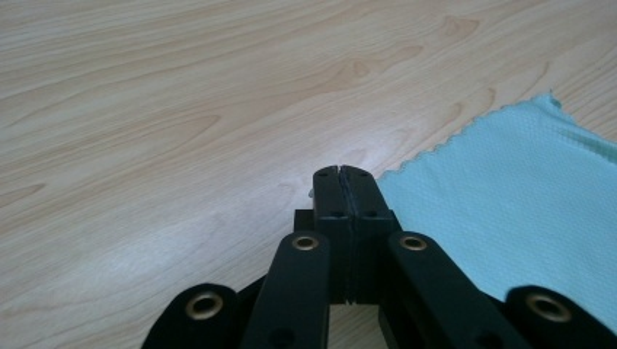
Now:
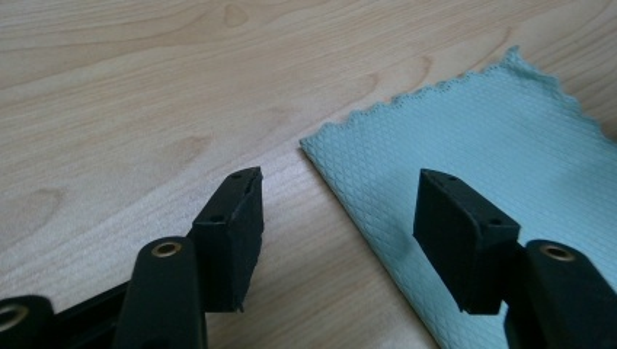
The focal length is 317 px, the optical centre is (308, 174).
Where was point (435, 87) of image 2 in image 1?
[501, 110]
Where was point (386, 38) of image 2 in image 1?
[461, 77]
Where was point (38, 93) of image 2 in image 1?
[262, 127]
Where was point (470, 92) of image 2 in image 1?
[525, 111]
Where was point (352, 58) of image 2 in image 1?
[442, 93]
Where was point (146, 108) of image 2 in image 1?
[324, 133]
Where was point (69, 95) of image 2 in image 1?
[278, 127]
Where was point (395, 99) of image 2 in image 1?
[475, 119]
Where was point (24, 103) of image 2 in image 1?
[256, 134]
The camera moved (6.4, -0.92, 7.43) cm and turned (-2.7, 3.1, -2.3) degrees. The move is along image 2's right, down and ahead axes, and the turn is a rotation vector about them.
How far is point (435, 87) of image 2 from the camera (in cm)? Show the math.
Same point in image 1: (501, 110)
Lens distortion: small
Without the rotation = (501, 110) rotated by (2.7, -3.1, 2.3) degrees = (483, 104)
Shift in x = 483 - 435 = 48 px
Pixels from centre = 483 - 308 = 175 px
Depth = (focal length * move right - pixels from centre * move ahead) / shift = (317 * 6.4 - 175 * 7.43) / 48 = (2028.8 - 1300.25) / 48 = 728.55 / 48 = 15.2 cm
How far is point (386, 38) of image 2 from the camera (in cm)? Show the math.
Same point in image 1: (461, 77)
Lens distortion: small
Without the rotation = (461, 77) rotated by (2.7, -3.1, 2.3) degrees = (446, 69)
Shift in x = 446 - 386 = 60 px
Pixels from centre = 446 - 308 = 138 px
Depth = (focal length * move right - pixels from centre * move ahead) / shift = (317 * 6.4 - 138 * 7.43) / 60 = (2028.8 - 1025.34) / 60 = 1003.46 / 60 = 16.7 cm
